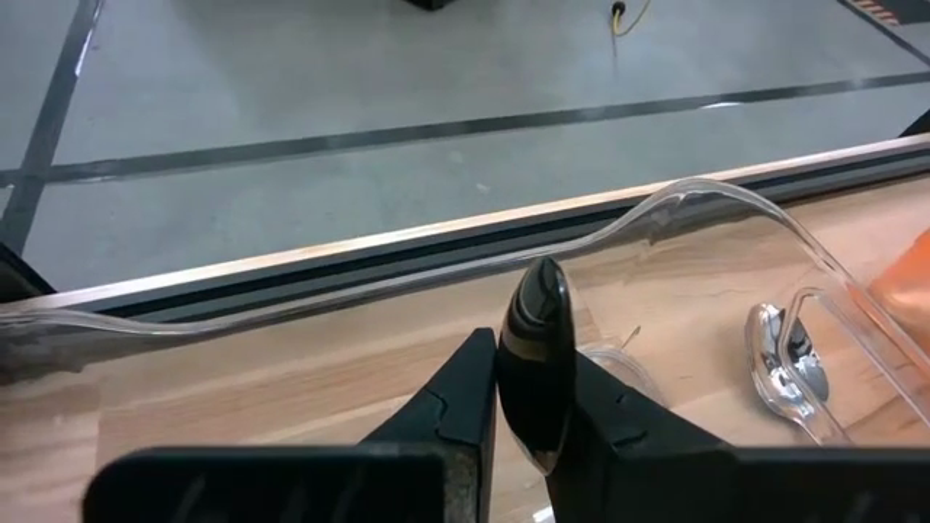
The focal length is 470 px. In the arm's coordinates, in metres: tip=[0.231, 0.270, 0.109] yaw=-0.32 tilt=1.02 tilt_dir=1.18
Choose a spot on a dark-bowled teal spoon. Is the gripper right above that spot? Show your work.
Dark-bowled teal spoon: pixel (536, 342)
Going straight down, the gripper lands at: (512, 347)
Gap right in the picture ≈ 0.000 m
Gap up in the picture ≈ -0.013 m
Picture right, in the arm's axes = (cos(yaw), sin(yaw)) = (cos(-0.32), sin(-0.32)) = (0.949, -0.315)
Picture up, in the arm's axes = (-sin(yaw), cos(yaw)) = (0.315, 0.949)
Move = gap right × picture right + gap up × picture up = 0.000 × (0.949, -0.315) + (-0.013) × (0.315, 0.949) = (-0.004, -0.012) m
Goal = tip + move = (0.231, 0.270) + (-0.004, -0.012) = (0.227, 0.258) m
Distance to move = √((-0.004)² + (-0.012)²) = 0.013 m
Lined up (within 0.02 m)? 0.013 < 0.02, so yes
